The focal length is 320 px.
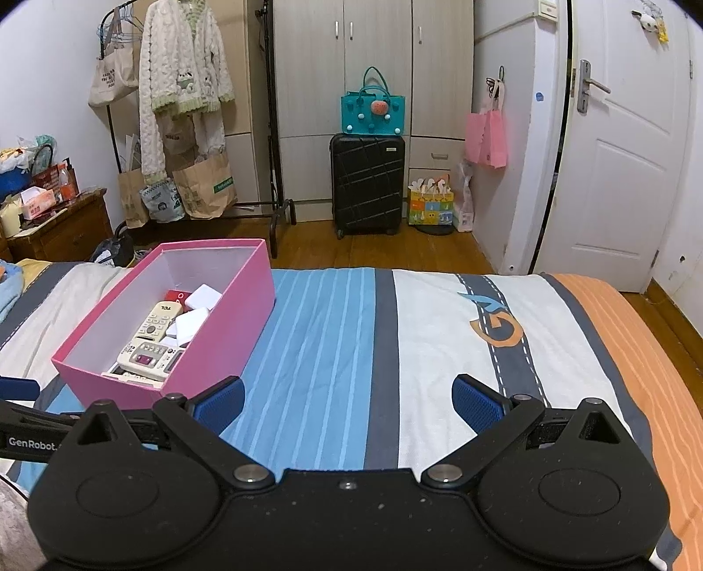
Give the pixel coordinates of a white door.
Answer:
[615,154]

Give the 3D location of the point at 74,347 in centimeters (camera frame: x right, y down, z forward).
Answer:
(-35.0, 5.1, 30.8)

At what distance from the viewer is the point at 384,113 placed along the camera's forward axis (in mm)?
1318

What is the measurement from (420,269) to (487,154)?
61.9 centimetres

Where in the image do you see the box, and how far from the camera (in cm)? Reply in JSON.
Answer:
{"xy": [220, 325], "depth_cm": 33.2}

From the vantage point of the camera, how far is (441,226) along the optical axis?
1784 mm

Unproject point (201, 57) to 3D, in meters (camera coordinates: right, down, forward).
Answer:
(-0.687, -1.182, 1.088)

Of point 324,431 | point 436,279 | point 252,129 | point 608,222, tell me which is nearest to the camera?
point 324,431

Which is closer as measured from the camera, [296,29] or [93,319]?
[93,319]

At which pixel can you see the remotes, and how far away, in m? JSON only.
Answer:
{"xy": [150, 354], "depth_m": 0.361}

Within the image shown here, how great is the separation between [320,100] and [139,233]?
133.0 cm

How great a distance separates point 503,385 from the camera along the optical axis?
355 mm

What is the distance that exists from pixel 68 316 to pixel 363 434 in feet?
2.076

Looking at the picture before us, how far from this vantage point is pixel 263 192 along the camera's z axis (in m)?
1.850

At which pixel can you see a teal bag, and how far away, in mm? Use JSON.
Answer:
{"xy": [374, 112], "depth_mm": 1318}

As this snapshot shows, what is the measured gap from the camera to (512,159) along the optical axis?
1162mm

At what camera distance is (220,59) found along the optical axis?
47.25 inches

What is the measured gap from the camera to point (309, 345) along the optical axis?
0.425 meters

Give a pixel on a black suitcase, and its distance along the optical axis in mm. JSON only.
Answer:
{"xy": [367, 185], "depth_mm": 1537}

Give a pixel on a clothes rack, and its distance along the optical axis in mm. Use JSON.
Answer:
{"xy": [275, 146], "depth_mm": 1579}

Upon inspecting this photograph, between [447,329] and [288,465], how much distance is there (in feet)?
0.907

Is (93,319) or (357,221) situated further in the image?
(357,221)

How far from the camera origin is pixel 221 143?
1.518 m
